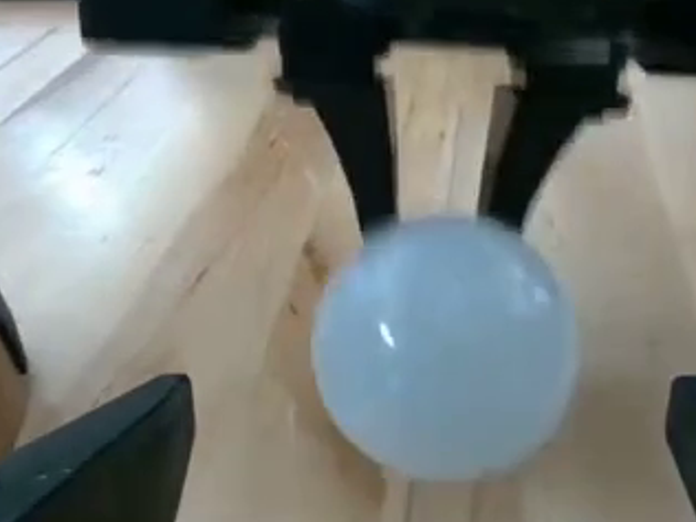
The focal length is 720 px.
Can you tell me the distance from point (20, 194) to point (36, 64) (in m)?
0.17

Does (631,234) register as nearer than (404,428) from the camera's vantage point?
No

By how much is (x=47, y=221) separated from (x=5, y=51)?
22.8 centimetres

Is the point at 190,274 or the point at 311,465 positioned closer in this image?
the point at 311,465

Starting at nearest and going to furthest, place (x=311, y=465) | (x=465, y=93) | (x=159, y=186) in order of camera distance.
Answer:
(x=311, y=465) < (x=159, y=186) < (x=465, y=93)

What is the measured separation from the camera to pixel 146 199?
1.016 ft

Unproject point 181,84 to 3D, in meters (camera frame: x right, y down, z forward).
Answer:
(-0.093, -0.099, 0.406)

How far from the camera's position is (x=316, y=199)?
0.30 meters

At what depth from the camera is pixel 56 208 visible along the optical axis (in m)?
0.31

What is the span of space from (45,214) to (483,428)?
8.85 inches

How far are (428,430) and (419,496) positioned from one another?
3.7 centimetres

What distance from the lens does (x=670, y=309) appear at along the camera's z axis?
23.3 cm

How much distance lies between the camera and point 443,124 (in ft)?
1.15

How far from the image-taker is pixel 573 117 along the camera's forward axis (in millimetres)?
178

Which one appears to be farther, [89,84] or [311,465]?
[89,84]

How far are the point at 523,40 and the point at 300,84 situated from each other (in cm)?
5.6

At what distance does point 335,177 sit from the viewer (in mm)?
315

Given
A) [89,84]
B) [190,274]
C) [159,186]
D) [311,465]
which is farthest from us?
[89,84]

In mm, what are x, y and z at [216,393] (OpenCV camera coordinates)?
(-39, 40, 216)

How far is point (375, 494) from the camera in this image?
183 millimetres

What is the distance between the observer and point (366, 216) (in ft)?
0.67

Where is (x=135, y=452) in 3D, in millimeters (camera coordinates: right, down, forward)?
(-25, 23, 86)
